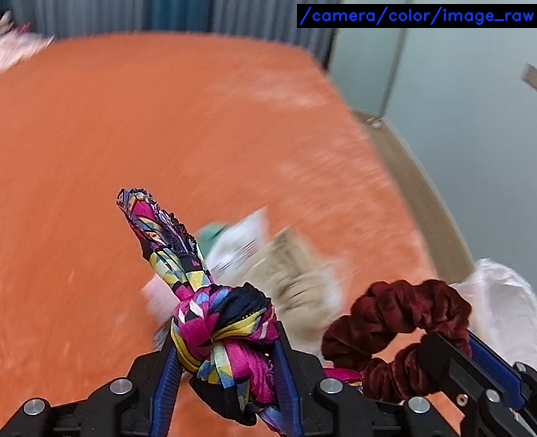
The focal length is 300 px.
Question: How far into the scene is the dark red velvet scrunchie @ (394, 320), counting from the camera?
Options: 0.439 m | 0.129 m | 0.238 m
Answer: 0.129 m

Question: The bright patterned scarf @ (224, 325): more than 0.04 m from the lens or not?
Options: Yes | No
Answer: Yes

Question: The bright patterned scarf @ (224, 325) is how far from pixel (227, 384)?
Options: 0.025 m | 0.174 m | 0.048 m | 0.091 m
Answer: 0.025 m

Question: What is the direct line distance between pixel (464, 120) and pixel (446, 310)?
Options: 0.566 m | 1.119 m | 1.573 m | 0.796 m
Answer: 1.573 m

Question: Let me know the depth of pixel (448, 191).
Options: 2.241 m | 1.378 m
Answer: 1.378 m

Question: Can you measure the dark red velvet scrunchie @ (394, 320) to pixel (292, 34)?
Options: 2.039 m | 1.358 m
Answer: 2.039 m

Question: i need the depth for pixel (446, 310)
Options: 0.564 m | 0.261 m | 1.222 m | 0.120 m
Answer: 0.120 m

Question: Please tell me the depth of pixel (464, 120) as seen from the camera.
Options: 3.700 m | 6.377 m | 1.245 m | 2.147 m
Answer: 1.245 m

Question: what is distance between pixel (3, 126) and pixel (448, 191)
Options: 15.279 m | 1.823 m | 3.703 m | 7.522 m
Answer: 1.823 m

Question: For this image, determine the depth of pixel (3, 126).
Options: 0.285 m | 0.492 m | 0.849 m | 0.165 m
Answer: 0.492 m

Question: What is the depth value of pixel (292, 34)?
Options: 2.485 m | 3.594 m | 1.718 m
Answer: 1.718 m

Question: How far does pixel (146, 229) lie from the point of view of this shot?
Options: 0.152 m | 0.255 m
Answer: 0.152 m

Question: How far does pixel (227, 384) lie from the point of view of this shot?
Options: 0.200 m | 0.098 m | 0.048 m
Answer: 0.098 m

